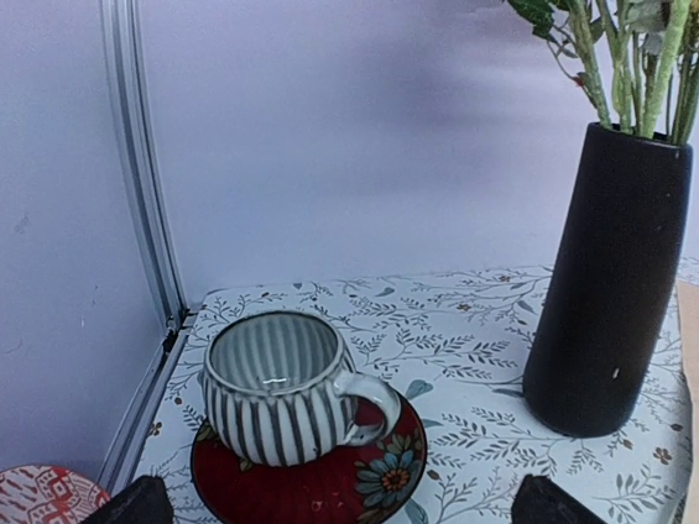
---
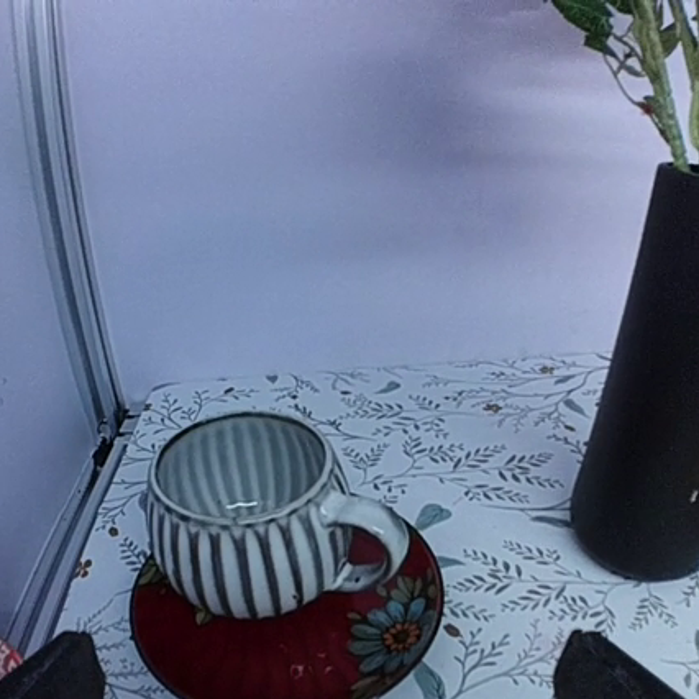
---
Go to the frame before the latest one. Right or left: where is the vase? right
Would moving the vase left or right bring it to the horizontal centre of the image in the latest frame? left
